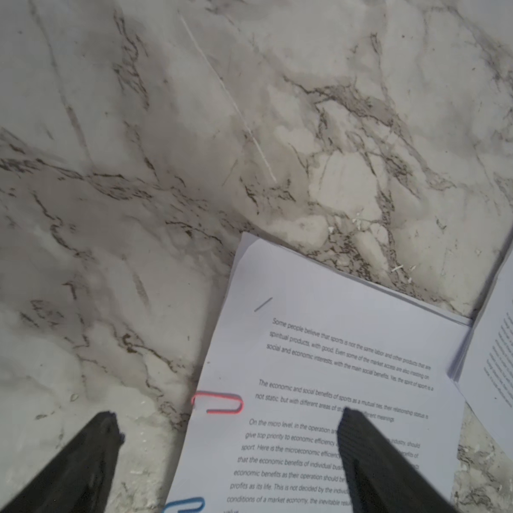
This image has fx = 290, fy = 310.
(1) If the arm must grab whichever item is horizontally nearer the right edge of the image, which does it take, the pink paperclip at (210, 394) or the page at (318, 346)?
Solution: the page
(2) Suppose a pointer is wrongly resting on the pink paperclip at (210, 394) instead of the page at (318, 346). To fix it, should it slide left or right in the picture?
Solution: right
